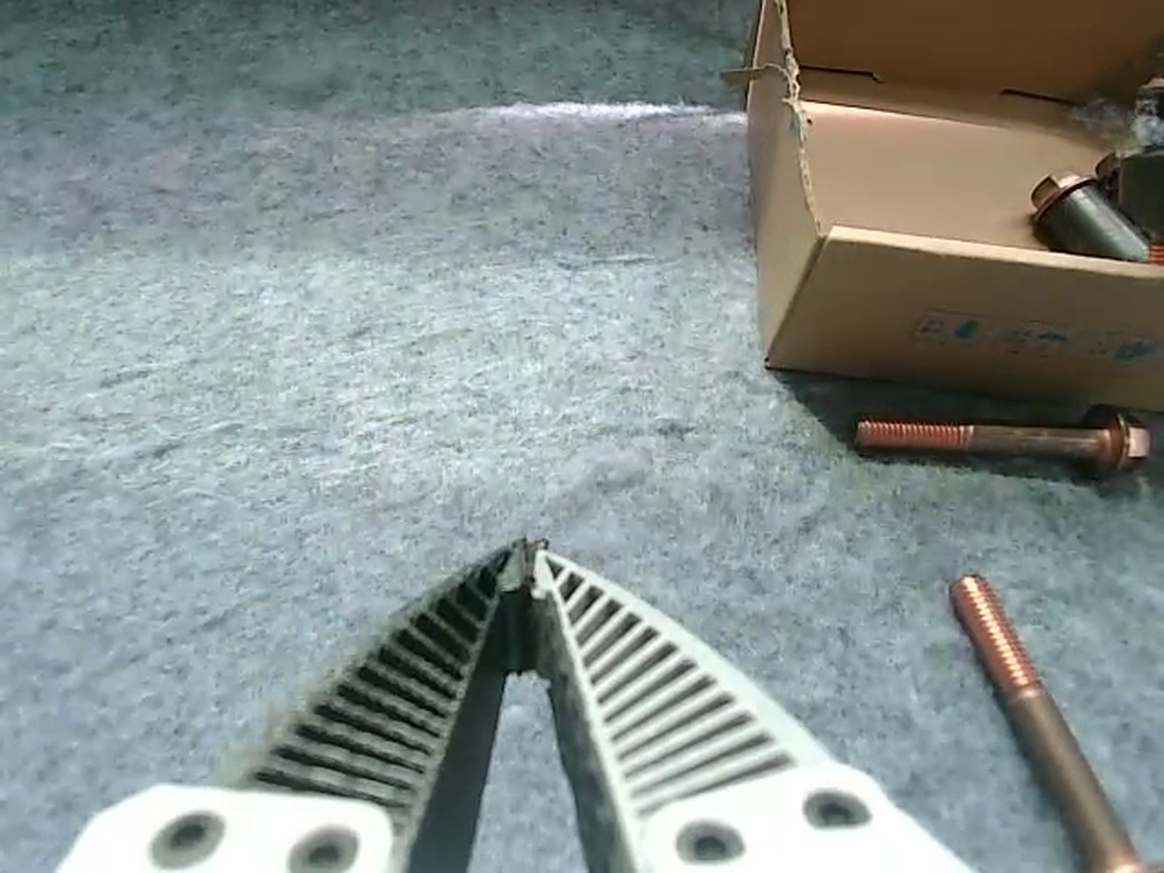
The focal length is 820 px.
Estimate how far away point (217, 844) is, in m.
0.072
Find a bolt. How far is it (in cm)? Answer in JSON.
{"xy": [1037, 719], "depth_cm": 17.9}
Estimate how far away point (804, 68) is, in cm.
31.4
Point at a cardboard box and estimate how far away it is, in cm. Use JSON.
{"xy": [903, 144], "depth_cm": 29.5}
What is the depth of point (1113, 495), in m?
0.221
